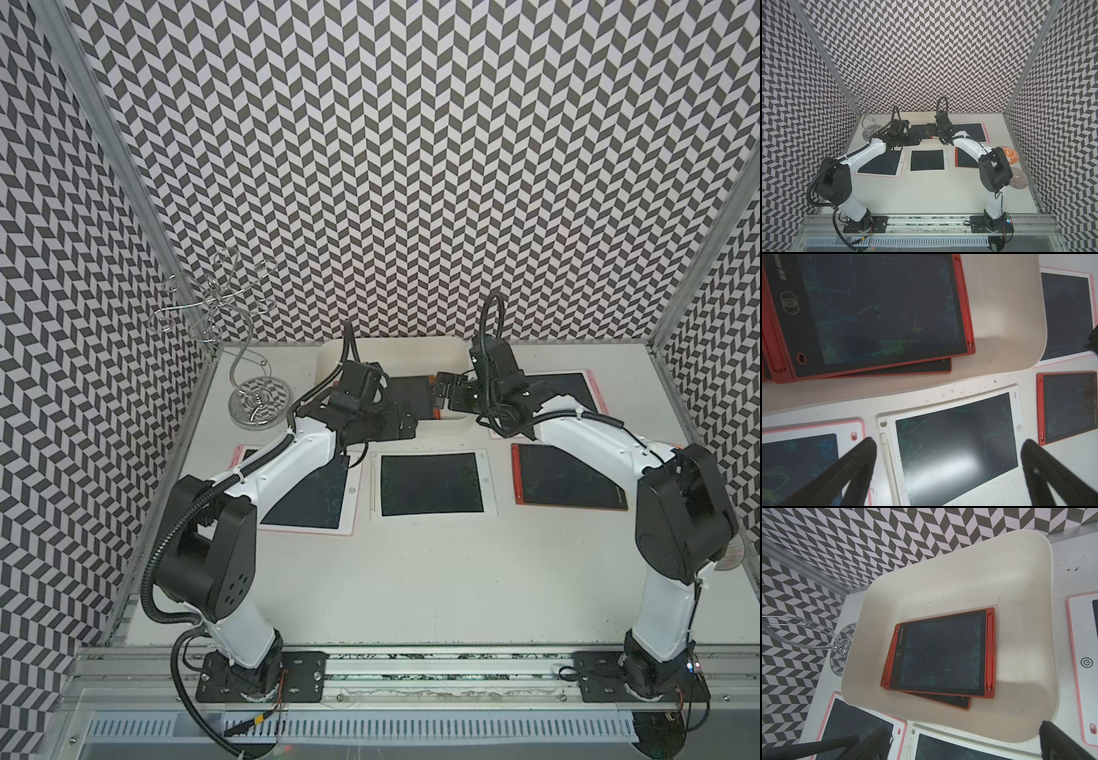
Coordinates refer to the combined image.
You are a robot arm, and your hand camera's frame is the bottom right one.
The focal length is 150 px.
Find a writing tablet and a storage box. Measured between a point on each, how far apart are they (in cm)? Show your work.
Writing tablet: at (941, 656), depth ≈ 29.2 cm
Storage box: at (961, 566), depth ≈ 28.1 cm
Difference across the image ≈ 16.4 cm
Depth difference = 29.2 − 28.1 = 1.1 cm
Total distance = √(difference across the image² + depth difference²) = √(16.4² + 1.1²) = 16.4 cm
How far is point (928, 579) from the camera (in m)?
0.32
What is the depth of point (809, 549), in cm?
43.5
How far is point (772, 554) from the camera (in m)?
0.45
